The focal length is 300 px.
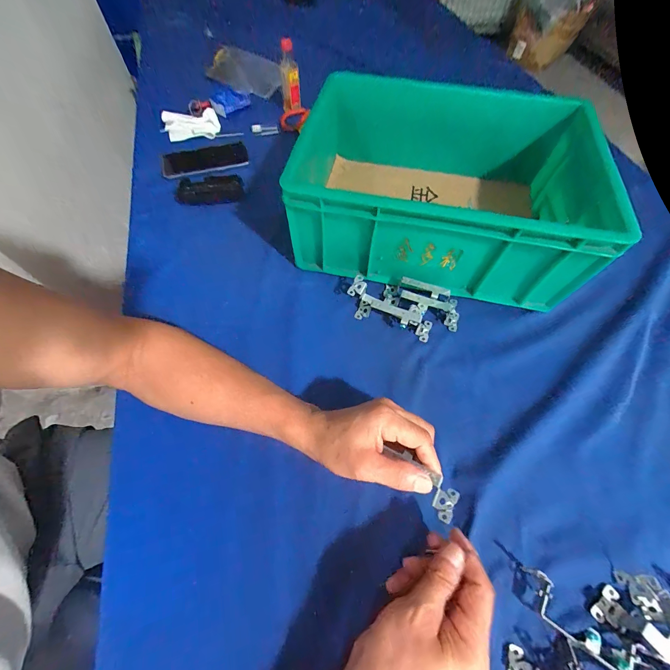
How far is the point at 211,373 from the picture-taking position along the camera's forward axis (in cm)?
32.6

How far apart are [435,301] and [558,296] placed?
0.17 metres

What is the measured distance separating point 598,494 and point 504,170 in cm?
50.4

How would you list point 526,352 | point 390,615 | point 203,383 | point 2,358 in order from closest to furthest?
point 2,358
point 390,615
point 203,383
point 526,352

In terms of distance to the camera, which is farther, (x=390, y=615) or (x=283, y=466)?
(x=283, y=466)

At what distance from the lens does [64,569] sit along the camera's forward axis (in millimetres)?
376

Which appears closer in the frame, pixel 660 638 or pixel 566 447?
pixel 660 638

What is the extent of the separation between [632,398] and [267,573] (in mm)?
536

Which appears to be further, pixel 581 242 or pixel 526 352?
pixel 526 352

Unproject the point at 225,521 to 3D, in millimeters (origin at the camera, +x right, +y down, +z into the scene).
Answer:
(-165, 280, 456)

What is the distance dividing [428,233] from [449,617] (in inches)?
14.24

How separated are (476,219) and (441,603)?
35.8cm

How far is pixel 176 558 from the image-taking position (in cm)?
42.8

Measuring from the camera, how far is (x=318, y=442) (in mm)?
296

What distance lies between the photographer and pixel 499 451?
13.41 inches

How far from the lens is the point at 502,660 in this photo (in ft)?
0.88

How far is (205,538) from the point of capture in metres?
0.45

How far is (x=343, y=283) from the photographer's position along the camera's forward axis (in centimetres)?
46.2

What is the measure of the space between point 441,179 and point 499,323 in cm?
30.0

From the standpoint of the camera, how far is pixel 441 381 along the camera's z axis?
386mm

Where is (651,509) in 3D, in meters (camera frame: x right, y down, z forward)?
(0.330, 0.183, 0.317)

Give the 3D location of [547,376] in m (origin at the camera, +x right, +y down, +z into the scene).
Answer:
(0.270, 0.052, 0.386)

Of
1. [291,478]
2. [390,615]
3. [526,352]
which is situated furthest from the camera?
[291,478]
